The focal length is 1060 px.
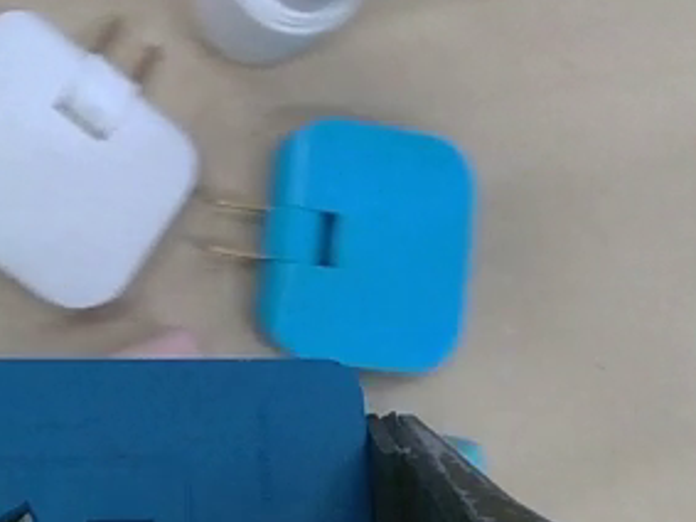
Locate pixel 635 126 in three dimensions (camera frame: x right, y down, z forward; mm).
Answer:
(87, -41, 337)

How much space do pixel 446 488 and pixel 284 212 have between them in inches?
6.45

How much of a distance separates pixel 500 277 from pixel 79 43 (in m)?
0.14

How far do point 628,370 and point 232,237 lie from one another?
0.431 ft

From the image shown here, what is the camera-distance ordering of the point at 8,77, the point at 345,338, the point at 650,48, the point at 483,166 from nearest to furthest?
the point at 8,77 → the point at 345,338 → the point at 483,166 → the point at 650,48

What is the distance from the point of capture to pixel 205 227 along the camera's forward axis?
0.28m

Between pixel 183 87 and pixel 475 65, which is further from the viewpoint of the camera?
pixel 475 65

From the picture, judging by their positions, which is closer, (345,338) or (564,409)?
(345,338)

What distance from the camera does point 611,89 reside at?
335mm

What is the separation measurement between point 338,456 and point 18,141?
0.14m

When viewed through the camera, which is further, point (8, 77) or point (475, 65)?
point (475, 65)

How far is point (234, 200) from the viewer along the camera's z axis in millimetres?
284

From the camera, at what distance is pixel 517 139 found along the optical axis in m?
0.32

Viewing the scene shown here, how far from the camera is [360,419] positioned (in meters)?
0.14

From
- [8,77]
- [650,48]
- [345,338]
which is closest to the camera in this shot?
[8,77]

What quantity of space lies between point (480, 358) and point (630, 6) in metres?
0.12

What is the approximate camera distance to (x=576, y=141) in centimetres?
32.9

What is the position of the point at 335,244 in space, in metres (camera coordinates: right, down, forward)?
(-0.004, -0.004, 0.280)

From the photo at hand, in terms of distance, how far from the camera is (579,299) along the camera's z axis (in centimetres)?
32.7

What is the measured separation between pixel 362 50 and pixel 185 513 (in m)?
0.20

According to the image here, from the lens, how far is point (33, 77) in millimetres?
244

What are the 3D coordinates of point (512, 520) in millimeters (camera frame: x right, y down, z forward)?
(17, 27, 115)

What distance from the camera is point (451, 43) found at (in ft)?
1.03
